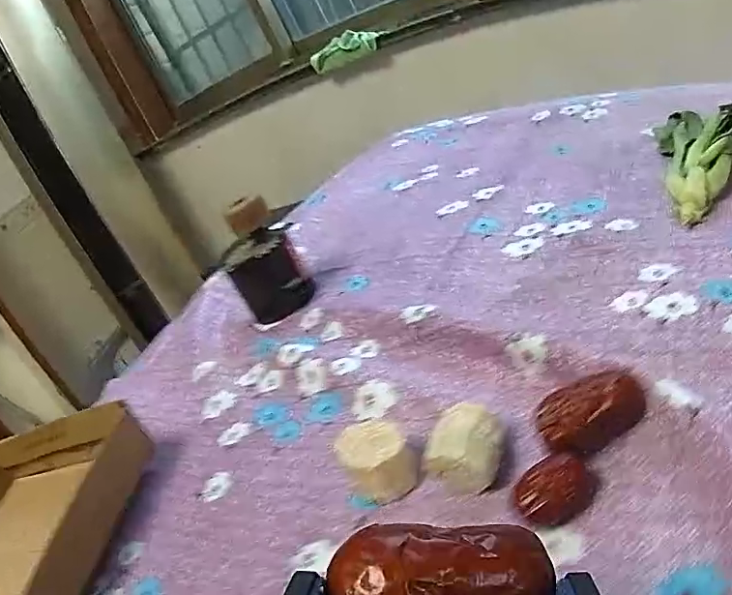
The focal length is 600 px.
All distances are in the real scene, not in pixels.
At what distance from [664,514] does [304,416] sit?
0.20 metres

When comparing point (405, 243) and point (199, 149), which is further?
point (199, 149)

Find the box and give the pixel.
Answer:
(37, 532)

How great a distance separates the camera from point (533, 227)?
40.5cm

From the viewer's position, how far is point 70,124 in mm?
1757

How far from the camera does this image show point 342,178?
2.311ft

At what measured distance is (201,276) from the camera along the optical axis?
6.979ft

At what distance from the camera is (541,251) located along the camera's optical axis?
0.37 m

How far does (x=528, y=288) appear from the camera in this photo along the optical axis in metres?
0.34

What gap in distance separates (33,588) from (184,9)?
2166 mm

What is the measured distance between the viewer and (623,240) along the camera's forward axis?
1.105 feet

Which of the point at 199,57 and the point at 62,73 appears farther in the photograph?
the point at 199,57

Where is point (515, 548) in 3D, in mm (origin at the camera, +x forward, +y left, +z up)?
(110, -30, -50)

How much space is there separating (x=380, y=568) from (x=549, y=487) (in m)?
0.10

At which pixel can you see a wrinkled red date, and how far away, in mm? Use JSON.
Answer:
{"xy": [440, 590], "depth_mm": 103}

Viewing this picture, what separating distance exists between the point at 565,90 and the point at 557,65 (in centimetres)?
6.2

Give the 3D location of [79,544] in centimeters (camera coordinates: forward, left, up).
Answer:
(27.8, 16.0, -12.3)

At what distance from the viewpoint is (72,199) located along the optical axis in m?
1.79

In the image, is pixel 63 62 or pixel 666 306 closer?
pixel 666 306
